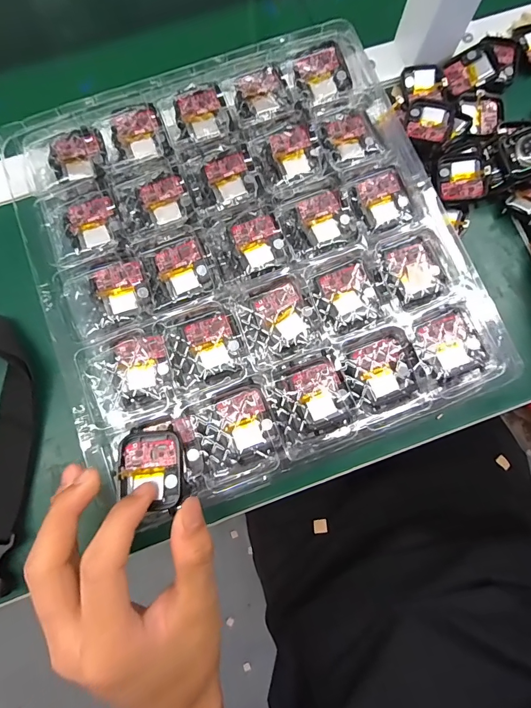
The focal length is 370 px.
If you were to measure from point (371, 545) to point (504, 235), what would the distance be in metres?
0.329

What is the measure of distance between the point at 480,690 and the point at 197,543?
0.264m

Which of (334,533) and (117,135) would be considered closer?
(117,135)

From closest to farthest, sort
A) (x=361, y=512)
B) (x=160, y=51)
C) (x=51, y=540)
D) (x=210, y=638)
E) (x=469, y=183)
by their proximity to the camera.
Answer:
(x=51, y=540) → (x=210, y=638) → (x=469, y=183) → (x=361, y=512) → (x=160, y=51)

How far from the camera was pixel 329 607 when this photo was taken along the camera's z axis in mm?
381

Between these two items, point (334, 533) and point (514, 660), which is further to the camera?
point (334, 533)

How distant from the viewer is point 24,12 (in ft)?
2.770

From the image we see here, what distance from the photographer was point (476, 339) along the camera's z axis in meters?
0.240

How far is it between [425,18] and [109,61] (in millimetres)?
943

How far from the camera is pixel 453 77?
1.074 ft

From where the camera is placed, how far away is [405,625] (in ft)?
1.068

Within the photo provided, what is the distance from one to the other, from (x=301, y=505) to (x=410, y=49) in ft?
1.606

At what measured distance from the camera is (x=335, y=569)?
40.6 centimetres

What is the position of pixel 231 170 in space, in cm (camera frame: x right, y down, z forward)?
(-2.5, -13.5, 27.1)

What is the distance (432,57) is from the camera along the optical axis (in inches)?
12.61

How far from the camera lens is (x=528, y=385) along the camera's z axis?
0.934 feet

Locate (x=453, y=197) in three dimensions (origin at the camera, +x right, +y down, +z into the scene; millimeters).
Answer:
(152, -127, 296)

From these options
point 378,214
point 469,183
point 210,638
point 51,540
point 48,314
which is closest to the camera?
point 51,540

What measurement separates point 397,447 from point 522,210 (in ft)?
0.719

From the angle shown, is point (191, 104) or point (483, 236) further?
point (483, 236)

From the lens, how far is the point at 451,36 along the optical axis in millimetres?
308

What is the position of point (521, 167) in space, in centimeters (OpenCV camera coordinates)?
(20.1, -14.7, 28.7)

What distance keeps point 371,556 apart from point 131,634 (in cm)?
28.6
